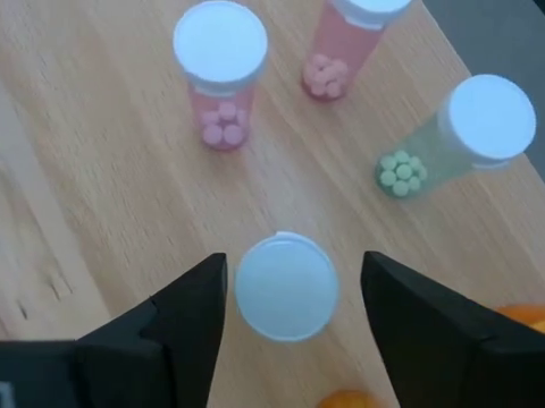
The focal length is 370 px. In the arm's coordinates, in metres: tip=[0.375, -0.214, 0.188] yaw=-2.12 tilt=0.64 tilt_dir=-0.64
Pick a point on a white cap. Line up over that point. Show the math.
White cap: pixel (287, 271)
Where the gripper would land: (297, 268)
Gap right in the picture ≈ -0.005 m
Gap up in the picture ≈ -0.002 m
Picture right, in the arm's axes = (cos(yaw), sin(yaw)) = (cos(-2.12), sin(-2.12)) = (-0.522, -0.853)
Picture up, in the arm's axes = (-sin(yaw), cos(yaw)) = (0.853, -0.522)
Move = gap right × picture right + gap up × picture up = -0.005 × (-0.522, -0.853) + (-0.002) × (0.853, -0.522) = (0.001, 0.005) m
Goal = tip + move = (0.375, -0.214) + (0.001, 0.005) = (0.376, -0.209) m
Distance to move = √(0.001² + 0.005²) = 0.005 m
Lined up before moving (within 0.02 m)? 0.005 < 0.02, so yes
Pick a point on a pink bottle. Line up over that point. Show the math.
Pink bottle: pixel (355, 20)
Where the gripper would land: (297, 268)
Gap right in the picture ≈ 0.017 m
Gap up in the picture ≈ 0.075 m
Picture right, in the arm's axes = (cos(yaw), sin(yaw)) = (cos(-2.12), sin(-2.12)) = (-0.522, -0.853)
Picture up, in the arm's axes = (-sin(yaw), cos(yaw)) = (0.853, -0.522)
Move = gap right × picture right + gap up × picture up = 0.017 × (-0.522, -0.853) + 0.075 × (0.853, -0.522) = (0.055, -0.054) m
Goal = tip + move = (0.375, -0.214) + (0.055, -0.054) = (0.430, -0.268) m
Distance to move = √(0.055² + (-0.054)²) = 0.077 m
Lined up before moving (within 0.02 m)? 0.077 ≥ 0.02, so no
